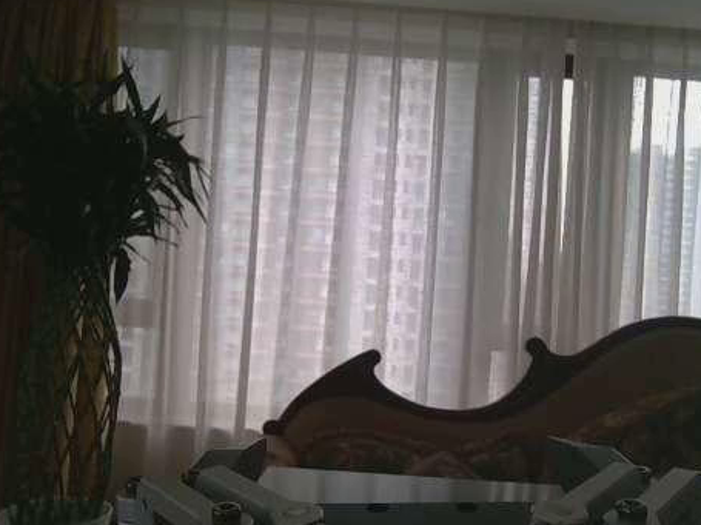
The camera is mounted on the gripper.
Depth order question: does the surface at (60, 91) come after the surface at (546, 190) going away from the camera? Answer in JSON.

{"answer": false}

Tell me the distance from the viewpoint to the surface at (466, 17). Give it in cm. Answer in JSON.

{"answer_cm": 272}

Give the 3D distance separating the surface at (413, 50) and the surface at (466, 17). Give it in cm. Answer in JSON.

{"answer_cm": 27}

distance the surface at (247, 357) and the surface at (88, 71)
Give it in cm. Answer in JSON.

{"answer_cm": 127}

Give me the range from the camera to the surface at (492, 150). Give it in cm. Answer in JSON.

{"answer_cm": 267}

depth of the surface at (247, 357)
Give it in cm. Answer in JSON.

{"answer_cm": 260}

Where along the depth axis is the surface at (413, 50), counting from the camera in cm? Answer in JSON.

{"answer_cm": 272}

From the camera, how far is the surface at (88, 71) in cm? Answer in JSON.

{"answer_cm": 239}

